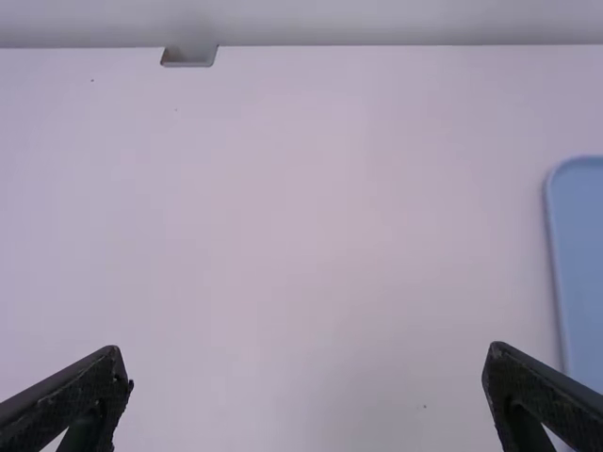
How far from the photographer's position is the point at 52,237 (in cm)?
34.6

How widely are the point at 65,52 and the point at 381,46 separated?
380 millimetres

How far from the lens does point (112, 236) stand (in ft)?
1.113

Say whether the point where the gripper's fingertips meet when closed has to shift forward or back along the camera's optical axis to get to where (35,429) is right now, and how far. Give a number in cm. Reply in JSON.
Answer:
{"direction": "back", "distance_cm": 3.0}

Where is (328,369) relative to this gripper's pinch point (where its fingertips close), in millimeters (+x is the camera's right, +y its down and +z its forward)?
(18, 69, 180)

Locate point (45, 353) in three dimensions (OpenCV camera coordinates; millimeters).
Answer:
(-213, 102, 303)

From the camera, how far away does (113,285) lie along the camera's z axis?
0.320 m

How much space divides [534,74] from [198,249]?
36.1cm

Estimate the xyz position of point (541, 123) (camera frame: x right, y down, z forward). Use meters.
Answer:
(0.218, -0.097, 0.334)

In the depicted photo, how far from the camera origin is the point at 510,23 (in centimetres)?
37.7

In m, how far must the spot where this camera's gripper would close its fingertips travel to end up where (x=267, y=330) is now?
0.202

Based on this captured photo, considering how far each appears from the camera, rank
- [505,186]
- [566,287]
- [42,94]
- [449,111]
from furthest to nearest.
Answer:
[42,94] → [449,111] → [505,186] → [566,287]

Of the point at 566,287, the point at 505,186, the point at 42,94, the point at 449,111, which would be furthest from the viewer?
the point at 42,94

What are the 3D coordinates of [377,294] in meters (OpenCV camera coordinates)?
(0.059, 0.050, 0.292)

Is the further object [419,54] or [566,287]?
[419,54]

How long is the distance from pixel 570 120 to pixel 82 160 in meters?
0.474

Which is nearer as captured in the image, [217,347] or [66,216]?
[217,347]

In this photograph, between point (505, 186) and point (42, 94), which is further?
point (42, 94)

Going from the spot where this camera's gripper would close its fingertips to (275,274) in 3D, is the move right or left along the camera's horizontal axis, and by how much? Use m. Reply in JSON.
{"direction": "left", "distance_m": 0.023}

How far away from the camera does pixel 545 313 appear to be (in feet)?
0.891

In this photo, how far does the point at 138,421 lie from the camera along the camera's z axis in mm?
275

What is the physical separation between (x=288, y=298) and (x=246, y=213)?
88 millimetres

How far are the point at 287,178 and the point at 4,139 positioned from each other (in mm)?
323

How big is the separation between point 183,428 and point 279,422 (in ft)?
0.236

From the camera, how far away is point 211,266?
1.038 ft

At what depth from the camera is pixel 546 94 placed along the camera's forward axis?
13.61 inches

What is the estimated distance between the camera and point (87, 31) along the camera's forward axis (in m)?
0.453
